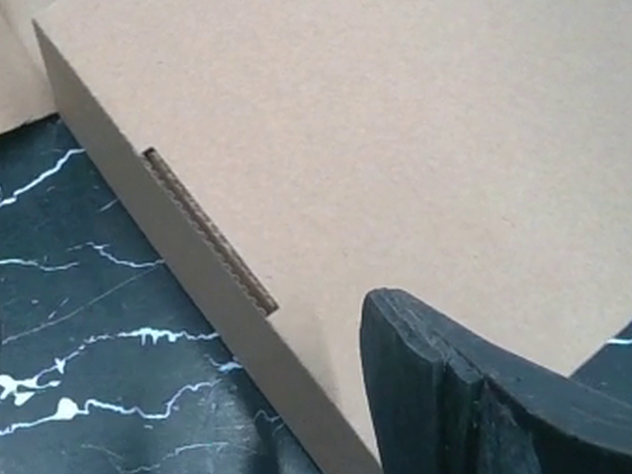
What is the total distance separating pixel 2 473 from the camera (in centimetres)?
22.6

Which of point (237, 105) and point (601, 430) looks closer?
point (601, 430)

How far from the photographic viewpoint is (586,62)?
0.808ft

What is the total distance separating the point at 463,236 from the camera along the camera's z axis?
0.215m

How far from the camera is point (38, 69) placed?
10.65 inches

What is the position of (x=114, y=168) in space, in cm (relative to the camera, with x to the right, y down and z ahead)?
(-6.8, -2.3, 24.1)

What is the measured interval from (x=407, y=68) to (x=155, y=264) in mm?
110

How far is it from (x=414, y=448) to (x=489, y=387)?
3.2 centimetres

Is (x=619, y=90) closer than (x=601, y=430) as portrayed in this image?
No

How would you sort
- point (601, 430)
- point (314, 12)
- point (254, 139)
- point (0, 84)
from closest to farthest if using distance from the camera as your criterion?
point (601, 430)
point (254, 139)
point (314, 12)
point (0, 84)

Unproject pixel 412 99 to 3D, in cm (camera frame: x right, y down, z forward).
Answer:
(2.9, -4.2, 22.9)

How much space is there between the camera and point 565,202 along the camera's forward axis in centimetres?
22.6

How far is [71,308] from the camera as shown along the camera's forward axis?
0.818 ft

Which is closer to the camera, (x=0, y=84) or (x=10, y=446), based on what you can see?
(x=10, y=446)

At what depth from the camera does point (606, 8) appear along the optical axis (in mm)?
256

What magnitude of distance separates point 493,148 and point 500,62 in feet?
0.103

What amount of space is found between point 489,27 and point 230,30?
0.084 m

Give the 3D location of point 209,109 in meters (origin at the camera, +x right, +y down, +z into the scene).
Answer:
(-0.032, -0.038, 0.216)

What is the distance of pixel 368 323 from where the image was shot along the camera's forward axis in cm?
15.4

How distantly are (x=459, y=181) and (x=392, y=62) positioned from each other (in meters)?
0.044

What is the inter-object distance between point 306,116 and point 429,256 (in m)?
0.054

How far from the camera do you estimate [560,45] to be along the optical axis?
247mm

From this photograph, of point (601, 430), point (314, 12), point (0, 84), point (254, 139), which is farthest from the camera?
point (0, 84)
